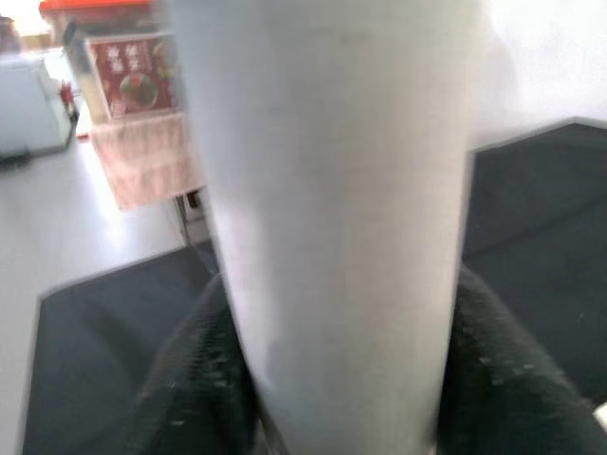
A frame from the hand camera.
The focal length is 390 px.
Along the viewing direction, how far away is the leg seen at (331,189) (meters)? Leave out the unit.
0.052

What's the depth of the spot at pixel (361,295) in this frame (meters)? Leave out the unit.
0.053

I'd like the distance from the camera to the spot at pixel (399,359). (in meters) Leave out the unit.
0.056

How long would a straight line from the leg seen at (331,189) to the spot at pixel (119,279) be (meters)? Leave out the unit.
0.384

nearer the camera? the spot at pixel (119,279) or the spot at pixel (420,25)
spot at pixel (420,25)

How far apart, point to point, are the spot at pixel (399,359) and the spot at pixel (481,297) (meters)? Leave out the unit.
0.021

